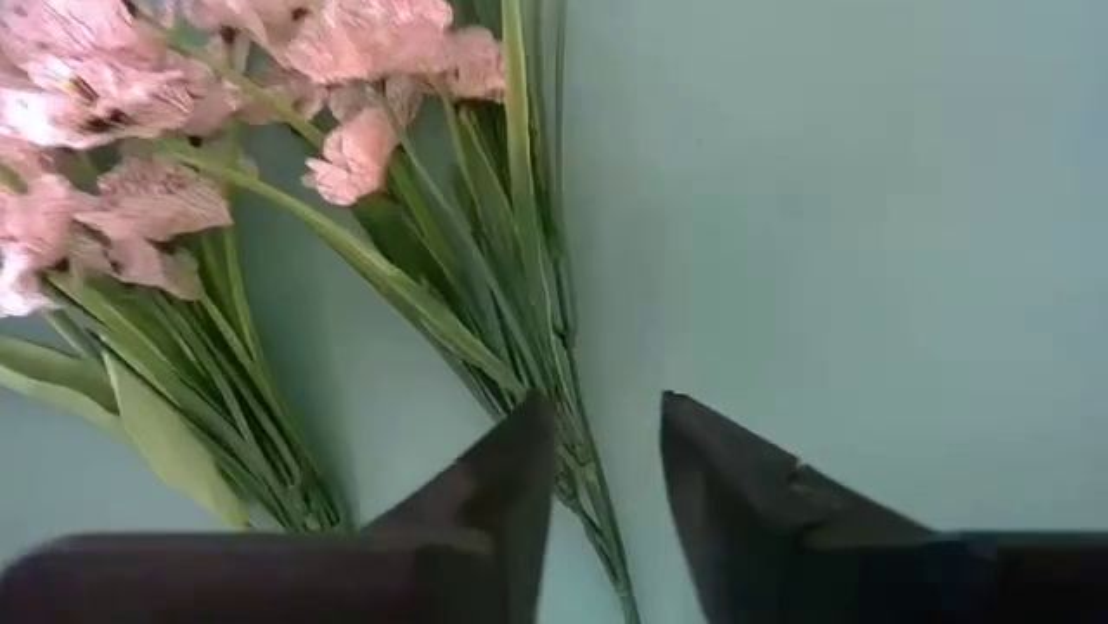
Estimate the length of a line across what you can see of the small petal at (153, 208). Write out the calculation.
Real size ≈ 2.0 cm
Endpoints: (153, 160), (153, 240)
Apparent size = 240 - 160 = 80 px
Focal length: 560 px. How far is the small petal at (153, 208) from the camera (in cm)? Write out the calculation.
Distance from the camera = focal length * real size / apparent size = 560 * 2.0 / 80 = 14.0 cm
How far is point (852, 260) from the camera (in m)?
0.17
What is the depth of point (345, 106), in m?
0.14
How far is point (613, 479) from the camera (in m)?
0.19
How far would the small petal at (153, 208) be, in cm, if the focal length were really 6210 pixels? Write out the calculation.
Distance from the camera = focal length * real size / apparent size = 6210 * 2.0 / 80 = 155.2 cm
